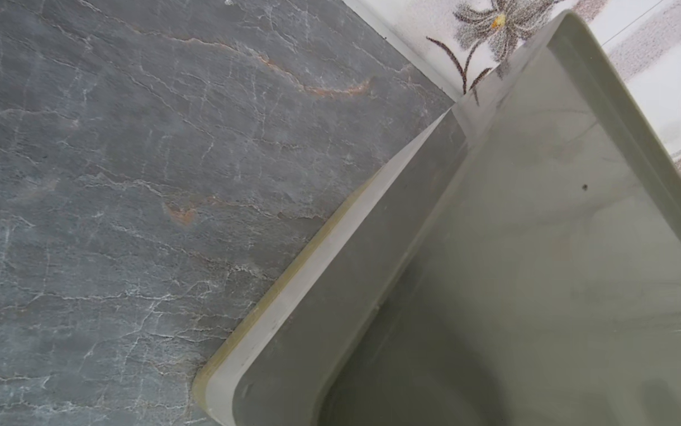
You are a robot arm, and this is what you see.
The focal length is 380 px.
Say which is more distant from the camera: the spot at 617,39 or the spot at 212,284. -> the spot at 617,39
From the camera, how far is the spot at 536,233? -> 12.9 cm
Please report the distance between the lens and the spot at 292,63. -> 35.5 cm
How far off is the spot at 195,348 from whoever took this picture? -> 25.0 cm
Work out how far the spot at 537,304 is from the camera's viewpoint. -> 12.0 cm
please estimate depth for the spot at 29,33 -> 27.0 cm
